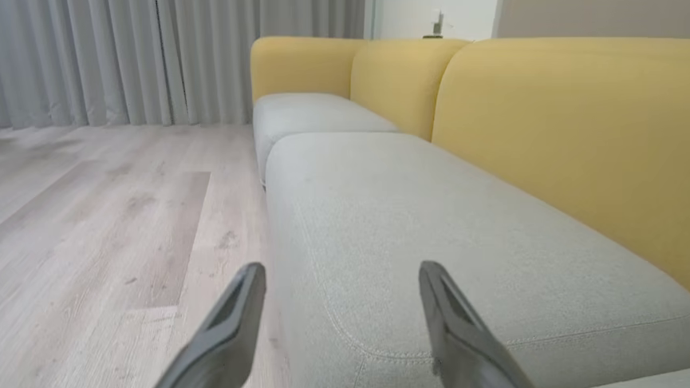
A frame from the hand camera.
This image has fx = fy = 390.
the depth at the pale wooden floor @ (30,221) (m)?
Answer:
1.44m
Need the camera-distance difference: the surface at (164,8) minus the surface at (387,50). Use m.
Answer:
1.01m
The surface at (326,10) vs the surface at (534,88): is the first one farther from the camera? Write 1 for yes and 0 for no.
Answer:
1
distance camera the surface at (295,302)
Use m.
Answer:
0.59m
